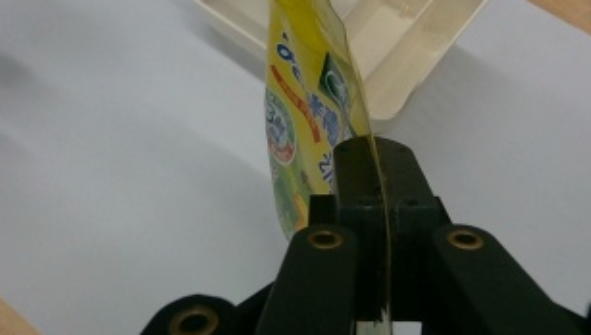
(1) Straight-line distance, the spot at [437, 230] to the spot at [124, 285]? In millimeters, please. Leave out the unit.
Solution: 319
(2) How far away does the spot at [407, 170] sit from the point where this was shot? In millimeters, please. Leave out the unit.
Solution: 98
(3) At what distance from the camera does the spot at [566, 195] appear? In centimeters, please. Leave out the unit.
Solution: 33.6
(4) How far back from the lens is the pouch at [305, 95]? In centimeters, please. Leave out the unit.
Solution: 16.1
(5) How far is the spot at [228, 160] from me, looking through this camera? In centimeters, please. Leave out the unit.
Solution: 36.5
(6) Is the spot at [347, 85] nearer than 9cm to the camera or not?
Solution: no
